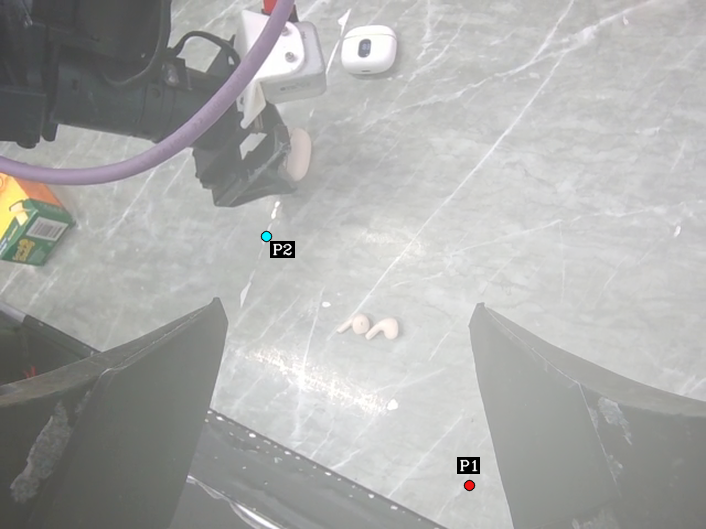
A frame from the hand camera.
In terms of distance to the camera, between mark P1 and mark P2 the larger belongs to mark P2.
